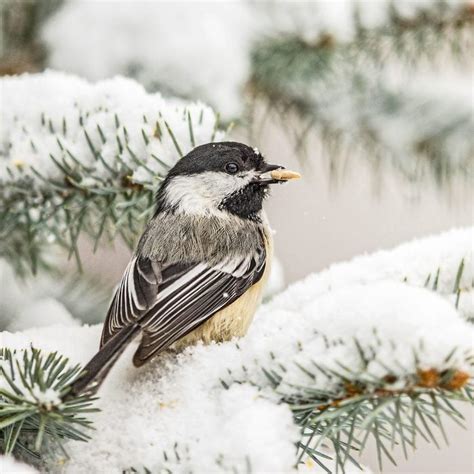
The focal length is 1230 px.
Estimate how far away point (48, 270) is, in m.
0.48
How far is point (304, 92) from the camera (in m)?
0.51
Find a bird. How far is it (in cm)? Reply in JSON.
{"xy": [194, 259], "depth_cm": 38.6}
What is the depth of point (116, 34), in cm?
48.1
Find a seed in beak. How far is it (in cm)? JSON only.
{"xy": [284, 175], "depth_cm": 42.0}
